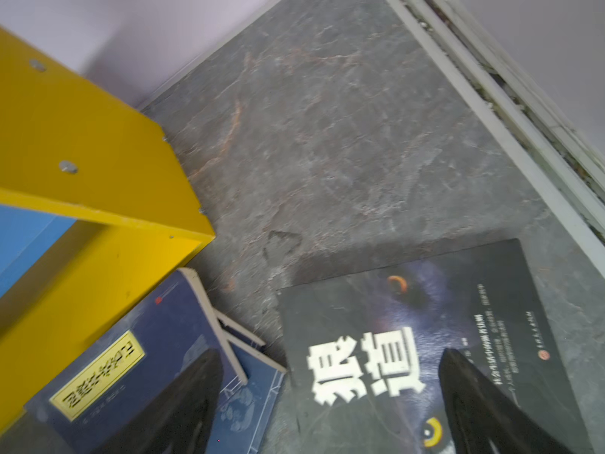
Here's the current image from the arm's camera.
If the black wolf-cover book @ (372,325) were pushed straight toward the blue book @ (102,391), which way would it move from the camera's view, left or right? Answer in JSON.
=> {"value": "left"}
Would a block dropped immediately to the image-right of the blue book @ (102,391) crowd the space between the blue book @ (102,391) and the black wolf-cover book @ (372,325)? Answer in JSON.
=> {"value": "yes"}
